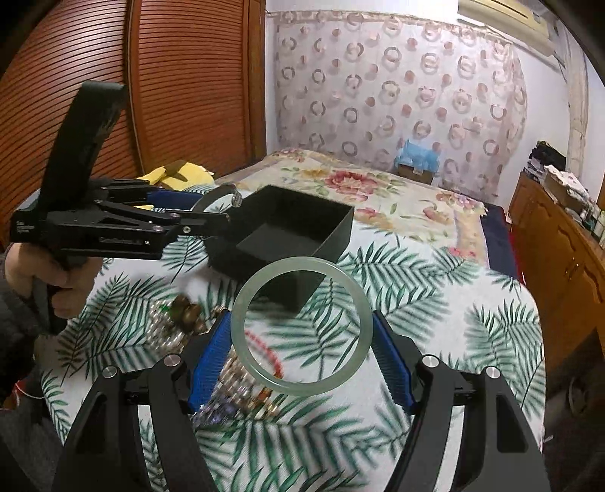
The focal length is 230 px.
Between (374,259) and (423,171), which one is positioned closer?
(374,259)

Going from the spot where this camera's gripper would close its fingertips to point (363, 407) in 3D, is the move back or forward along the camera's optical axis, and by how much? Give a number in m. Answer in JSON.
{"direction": "forward", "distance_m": 0.019}

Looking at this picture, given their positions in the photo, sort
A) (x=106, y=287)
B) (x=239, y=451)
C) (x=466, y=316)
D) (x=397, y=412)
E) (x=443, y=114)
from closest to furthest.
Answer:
(x=239, y=451), (x=397, y=412), (x=466, y=316), (x=106, y=287), (x=443, y=114)

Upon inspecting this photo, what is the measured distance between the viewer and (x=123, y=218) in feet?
0.354

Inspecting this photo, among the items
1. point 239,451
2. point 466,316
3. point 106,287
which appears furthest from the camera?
point 106,287

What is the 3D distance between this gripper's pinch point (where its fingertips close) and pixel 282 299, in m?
0.090

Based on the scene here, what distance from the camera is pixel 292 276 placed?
0.608 feet

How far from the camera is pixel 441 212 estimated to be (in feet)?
3.150

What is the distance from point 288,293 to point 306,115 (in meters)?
2.180

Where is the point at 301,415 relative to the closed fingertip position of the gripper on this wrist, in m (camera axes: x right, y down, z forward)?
(-0.001, 0.084, 0.017)

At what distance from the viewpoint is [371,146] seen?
72.56 inches

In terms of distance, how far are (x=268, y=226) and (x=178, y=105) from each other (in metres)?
0.905

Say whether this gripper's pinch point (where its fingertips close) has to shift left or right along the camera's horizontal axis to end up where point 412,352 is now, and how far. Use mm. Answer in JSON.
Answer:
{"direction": "right", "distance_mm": 41}

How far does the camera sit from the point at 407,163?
5.425ft

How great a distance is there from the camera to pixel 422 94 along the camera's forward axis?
1361 mm

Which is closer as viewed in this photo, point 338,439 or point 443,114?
point 338,439

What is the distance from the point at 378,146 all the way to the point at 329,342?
203.1 centimetres

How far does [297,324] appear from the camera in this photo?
0.211 m

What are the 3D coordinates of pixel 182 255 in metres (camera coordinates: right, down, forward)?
(-0.160, 0.000, 0.286)

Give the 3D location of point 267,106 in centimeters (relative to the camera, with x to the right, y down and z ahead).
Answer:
(-33.6, -145.4, 193.9)

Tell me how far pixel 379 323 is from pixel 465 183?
210.4 cm

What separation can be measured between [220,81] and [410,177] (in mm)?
1483

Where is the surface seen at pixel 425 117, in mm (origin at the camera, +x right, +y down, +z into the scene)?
(1021, -1139, 1476)

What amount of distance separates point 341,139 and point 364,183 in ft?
3.400

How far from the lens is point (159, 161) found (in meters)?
0.805

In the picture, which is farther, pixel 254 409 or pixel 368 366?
pixel 368 366

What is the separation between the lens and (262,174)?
43.62 inches
